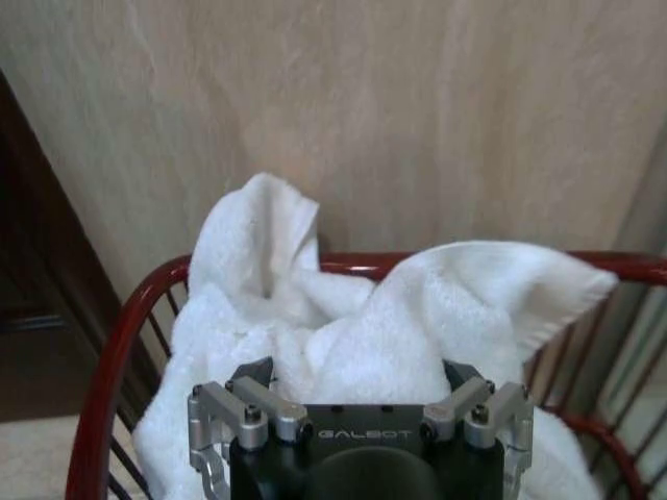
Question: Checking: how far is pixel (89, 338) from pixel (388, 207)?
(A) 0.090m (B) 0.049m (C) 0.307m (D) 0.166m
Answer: C

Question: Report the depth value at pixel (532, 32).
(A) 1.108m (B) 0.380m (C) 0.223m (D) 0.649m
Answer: C

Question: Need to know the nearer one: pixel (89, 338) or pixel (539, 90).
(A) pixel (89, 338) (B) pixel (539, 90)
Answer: B

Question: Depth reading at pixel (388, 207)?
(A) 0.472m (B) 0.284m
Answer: B

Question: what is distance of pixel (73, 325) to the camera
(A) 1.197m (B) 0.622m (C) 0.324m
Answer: C

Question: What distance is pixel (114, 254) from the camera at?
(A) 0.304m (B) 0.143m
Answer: A

